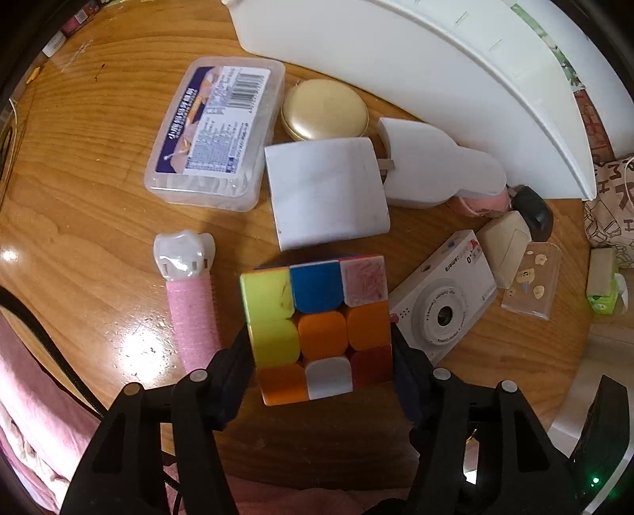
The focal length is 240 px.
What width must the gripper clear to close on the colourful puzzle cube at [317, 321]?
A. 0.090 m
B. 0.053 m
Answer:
B. 0.053 m
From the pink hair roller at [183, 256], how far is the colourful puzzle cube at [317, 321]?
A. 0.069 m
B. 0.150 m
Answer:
A. 0.069 m
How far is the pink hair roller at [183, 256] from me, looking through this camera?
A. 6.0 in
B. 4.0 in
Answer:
B. 4.0 in
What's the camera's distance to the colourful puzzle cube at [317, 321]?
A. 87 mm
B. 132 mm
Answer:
A. 87 mm
